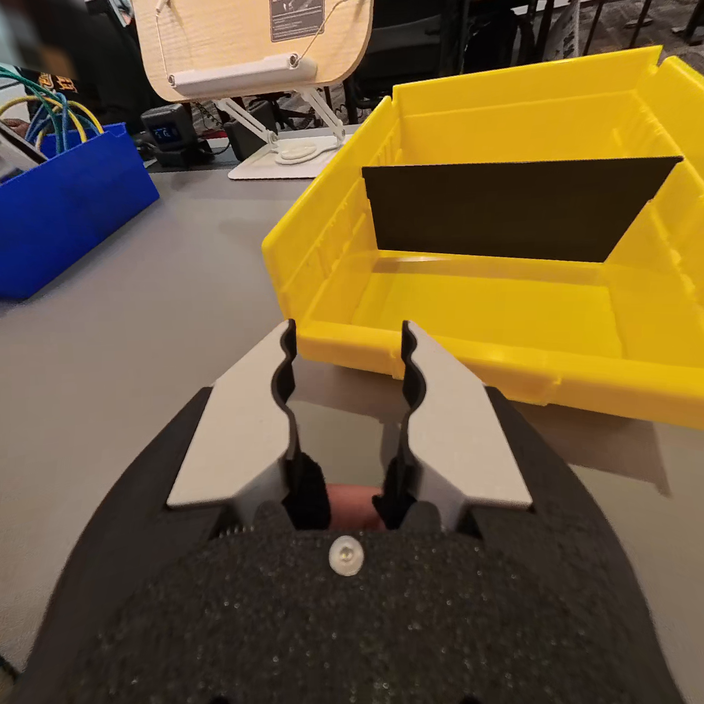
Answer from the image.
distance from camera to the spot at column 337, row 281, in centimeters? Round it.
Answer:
22
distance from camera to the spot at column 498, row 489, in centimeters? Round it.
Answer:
6
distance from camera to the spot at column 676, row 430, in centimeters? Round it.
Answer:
16
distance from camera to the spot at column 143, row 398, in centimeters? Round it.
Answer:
23
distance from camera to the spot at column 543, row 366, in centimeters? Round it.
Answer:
13
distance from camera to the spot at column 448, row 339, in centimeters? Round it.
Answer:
15
